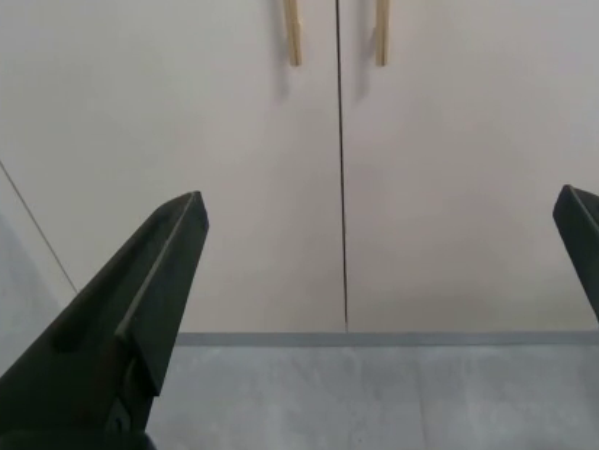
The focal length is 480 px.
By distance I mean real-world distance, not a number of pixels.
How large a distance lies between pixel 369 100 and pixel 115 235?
350 mm

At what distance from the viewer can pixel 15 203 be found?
1.877ft

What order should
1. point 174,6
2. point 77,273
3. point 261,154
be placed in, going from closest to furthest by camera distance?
point 174,6 < point 261,154 < point 77,273

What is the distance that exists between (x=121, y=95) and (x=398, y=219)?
1.060 ft

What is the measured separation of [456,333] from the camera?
2.486 ft

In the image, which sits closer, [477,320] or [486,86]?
[486,86]

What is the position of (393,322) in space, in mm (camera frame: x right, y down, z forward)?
(139, 144, 689)

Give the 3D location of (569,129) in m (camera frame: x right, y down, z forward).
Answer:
(0.280, -0.099, 0.464)

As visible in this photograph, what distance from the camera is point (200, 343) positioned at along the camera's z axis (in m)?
0.81

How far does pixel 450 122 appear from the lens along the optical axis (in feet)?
1.53

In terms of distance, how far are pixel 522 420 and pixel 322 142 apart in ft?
1.73

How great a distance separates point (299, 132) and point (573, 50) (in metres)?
0.27

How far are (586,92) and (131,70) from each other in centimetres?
43.8

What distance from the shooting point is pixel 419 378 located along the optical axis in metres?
0.74

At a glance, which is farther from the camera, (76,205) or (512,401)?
(512,401)

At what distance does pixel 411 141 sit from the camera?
484mm

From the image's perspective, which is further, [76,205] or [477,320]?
[477,320]

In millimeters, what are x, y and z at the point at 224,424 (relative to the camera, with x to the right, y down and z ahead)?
(-113, 299, 720)

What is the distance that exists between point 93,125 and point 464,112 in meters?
0.38

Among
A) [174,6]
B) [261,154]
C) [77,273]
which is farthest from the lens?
[77,273]

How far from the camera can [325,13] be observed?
1.332 ft

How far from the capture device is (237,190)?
54.0cm

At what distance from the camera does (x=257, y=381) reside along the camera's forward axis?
766 millimetres
